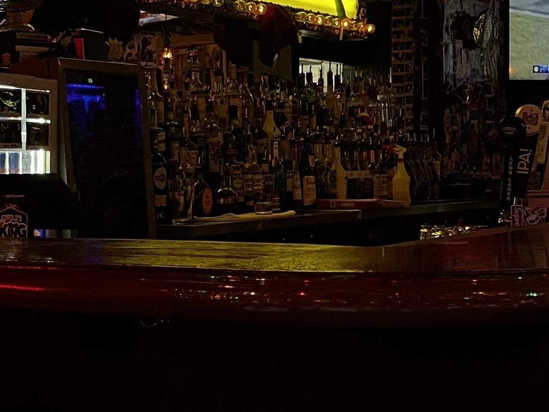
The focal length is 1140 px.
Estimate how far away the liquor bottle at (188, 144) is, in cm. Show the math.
Opposite edges: (187, 111), (187, 171)
True size ~ 28.6 cm
Size in the image = 171 - 111 = 60 px
Distance = focal length * true size / size in the image = 1140 * 28.6 / 60 = 543.4 cm
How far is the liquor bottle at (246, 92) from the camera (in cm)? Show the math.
Opposite edges: (244, 67), (248, 121)
True size ~ 29.3 cm
Size in the image = sqrt((248 - 244)**2 + (121 - 67)**2) = 54 px
Distance = focal length * true size / size in the image = 1140 * 29.3 / 54 = 618.6 cm
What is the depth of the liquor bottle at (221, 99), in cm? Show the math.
Opposite edges: (215, 69), (224, 129)
True size ~ 31.5 cm
Size in the image = sqrt((224 - 215)**2 + (129 - 69)**2) = 61 px
Distance = focal length * true size / size in the image = 1140 * 31.5 / 61 = 588.7 cm
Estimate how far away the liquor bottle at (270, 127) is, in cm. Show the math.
Opposite edges: (265, 108), (279, 155)
True size ~ 27.0 cm
Size in the image = sqrt((279 - 265)**2 + (155 - 108)**2) = 49 px
Distance = focal length * true size / size in the image = 1140 * 27.0 / 49 = 628.2 cm
